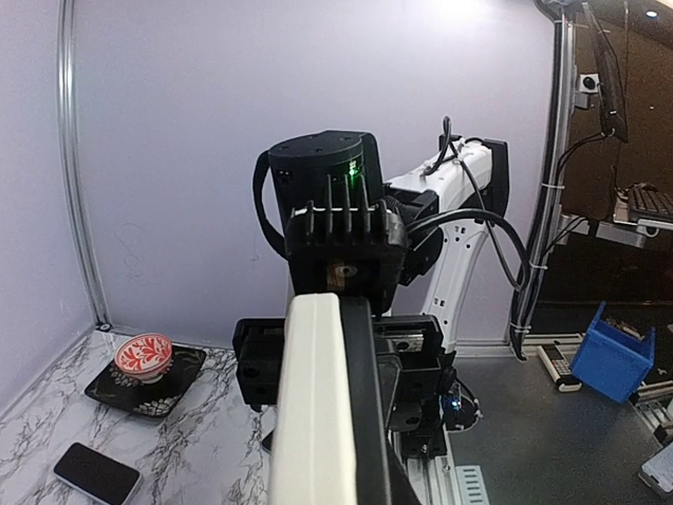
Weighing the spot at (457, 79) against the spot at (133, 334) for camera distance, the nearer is the spot at (457, 79).
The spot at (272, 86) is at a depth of 59.0 centimeters.
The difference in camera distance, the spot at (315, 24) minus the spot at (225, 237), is -15.7 centimeters.
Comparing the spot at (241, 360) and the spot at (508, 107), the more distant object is the spot at (508, 107).
